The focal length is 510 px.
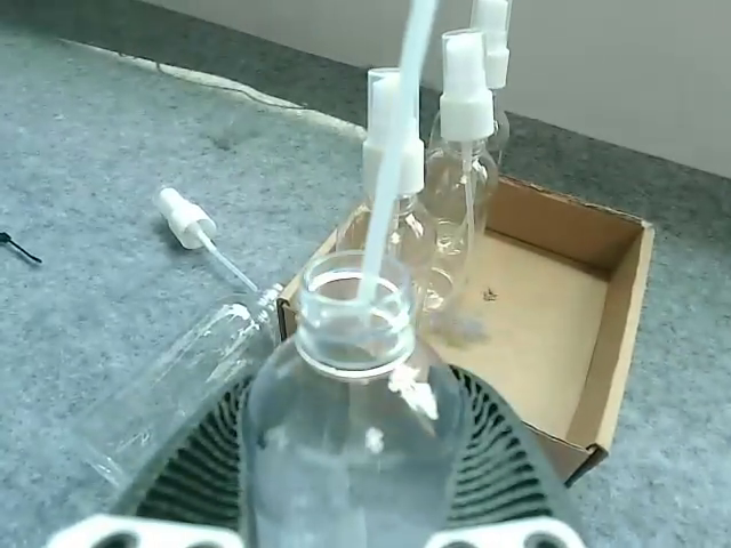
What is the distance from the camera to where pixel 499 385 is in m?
0.260

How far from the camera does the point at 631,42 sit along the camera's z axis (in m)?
0.382

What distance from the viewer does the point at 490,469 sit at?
90mm

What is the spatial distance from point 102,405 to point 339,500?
187mm

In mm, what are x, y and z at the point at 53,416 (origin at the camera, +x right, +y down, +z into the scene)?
(-147, 64, 234)

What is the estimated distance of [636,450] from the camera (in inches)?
9.52

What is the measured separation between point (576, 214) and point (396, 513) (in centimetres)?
25.2

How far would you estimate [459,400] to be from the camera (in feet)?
0.342

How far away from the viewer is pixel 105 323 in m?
0.270

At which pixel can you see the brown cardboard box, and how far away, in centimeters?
(617, 309), 26.8 centimeters

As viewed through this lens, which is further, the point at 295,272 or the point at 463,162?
the point at 295,272

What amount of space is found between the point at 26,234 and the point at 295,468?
0.297 m

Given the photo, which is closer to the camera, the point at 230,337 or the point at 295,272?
the point at 230,337

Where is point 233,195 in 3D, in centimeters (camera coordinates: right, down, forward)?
(-9.8, -5.4, 35.0)

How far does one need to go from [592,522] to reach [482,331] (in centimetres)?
10.3

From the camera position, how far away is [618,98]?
41.0 cm

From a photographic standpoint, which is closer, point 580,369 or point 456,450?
point 456,450

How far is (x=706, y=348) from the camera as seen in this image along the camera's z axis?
0.287 m
